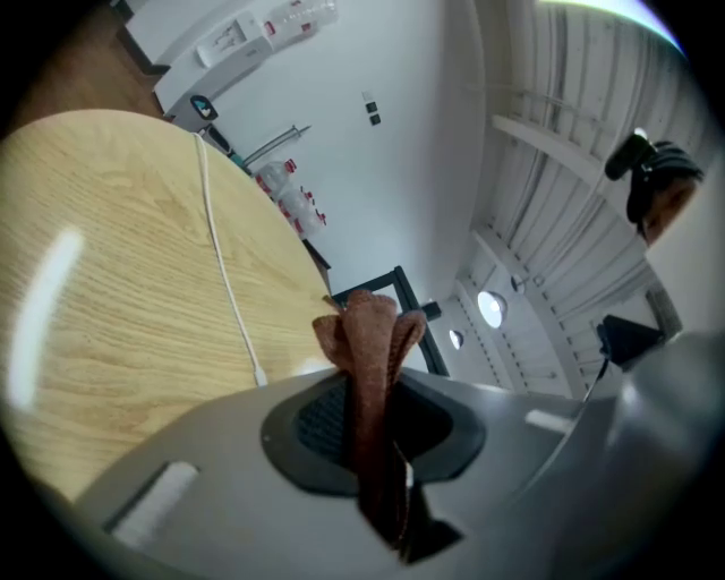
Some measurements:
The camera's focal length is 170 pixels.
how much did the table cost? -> can't tell the price of the table from a photo.
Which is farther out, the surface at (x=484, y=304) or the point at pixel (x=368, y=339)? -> The surface at (x=484, y=304)
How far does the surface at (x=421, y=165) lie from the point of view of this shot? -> 5.2 ft
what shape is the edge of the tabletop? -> it looks curved and rounded.
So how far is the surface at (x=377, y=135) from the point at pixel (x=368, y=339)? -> 6.0 ft
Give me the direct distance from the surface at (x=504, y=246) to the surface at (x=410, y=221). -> 5.3 ft
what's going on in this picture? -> a fisheye view from a gripper holding something brown and fuzzy-looking, with a wooden table, some clear bottles, a white wall and a beamed ceiling around it.
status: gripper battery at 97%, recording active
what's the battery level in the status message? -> 97%
